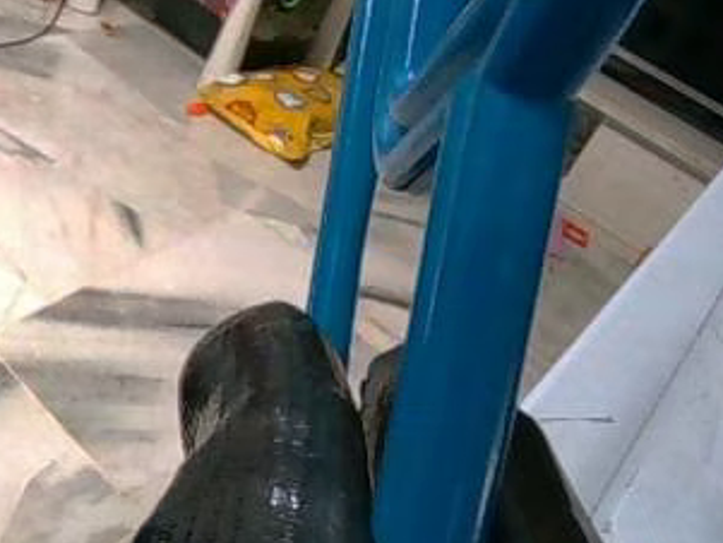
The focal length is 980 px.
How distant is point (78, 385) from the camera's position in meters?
1.18

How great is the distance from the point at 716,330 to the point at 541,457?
1.013 feet

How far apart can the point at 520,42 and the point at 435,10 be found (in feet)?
0.18

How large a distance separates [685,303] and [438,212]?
13.06 inches

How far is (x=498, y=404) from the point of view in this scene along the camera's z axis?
0.202 ft

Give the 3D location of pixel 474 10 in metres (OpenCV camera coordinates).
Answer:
(0.007, -0.017, 0.067)

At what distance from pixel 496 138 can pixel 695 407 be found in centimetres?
26.6

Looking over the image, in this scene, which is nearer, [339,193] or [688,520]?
[339,193]

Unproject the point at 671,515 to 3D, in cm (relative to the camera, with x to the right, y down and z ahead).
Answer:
(7.9, 6.3, 25.2)

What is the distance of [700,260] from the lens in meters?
0.42

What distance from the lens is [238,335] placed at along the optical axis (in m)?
0.08

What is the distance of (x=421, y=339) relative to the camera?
62 millimetres

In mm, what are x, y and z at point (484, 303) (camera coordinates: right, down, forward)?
(7, 2, 61)

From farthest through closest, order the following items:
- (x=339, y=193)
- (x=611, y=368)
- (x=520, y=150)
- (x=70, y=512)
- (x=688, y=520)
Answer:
(x=70, y=512) → (x=611, y=368) → (x=688, y=520) → (x=339, y=193) → (x=520, y=150)

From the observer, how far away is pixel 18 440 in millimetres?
1072

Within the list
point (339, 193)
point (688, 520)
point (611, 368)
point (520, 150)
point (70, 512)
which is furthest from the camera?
point (70, 512)

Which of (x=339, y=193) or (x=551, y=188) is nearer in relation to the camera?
(x=551, y=188)

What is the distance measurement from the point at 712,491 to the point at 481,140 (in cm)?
23.5

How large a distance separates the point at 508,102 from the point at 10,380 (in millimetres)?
1167

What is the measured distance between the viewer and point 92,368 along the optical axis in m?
1.21

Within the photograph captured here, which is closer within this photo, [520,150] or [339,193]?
[520,150]

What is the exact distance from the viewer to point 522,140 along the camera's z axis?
0.06 m

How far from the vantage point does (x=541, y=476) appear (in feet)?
0.24
